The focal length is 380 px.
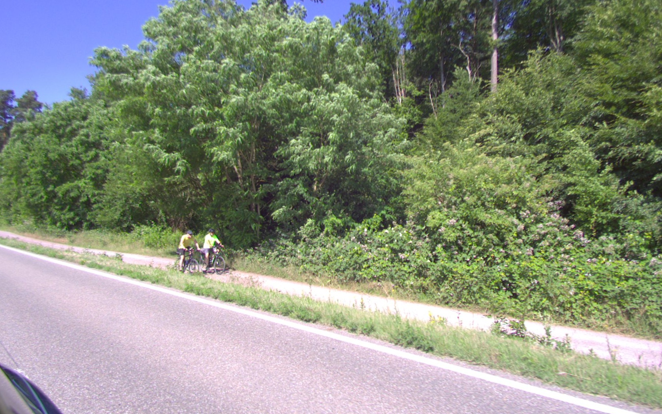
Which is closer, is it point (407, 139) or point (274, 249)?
point (407, 139)

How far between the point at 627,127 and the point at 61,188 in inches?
1525

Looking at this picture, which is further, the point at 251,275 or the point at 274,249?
the point at 274,249

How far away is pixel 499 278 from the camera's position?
10.1m

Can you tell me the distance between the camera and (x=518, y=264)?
1022 centimetres

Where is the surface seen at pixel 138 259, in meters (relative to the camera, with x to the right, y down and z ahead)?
(-10.62, 2.84, 21.25)

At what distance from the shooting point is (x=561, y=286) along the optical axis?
9.32m

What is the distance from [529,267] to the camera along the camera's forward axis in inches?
428

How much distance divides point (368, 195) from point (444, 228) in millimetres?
6378

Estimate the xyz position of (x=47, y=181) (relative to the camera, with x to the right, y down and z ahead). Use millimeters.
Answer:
(-25551, -2250, 34969)

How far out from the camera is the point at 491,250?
36.7ft

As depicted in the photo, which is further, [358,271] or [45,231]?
[45,231]

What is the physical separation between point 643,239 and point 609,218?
154cm

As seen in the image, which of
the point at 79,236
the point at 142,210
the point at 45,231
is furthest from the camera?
the point at 45,231

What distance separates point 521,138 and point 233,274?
12.7 m

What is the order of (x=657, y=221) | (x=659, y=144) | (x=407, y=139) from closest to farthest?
(x=657, y=221) → (x=659, y=144) → (x=407, y=139)

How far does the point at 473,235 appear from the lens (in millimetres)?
11859

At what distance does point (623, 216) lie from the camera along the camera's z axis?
10.7 metres

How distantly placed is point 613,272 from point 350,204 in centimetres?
1064

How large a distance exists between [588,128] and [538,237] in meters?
4.60

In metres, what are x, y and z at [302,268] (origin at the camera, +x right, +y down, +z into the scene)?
(-1.09, 2.33, 14.91)

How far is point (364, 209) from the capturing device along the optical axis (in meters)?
16.8

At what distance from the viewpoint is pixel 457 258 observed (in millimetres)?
11827
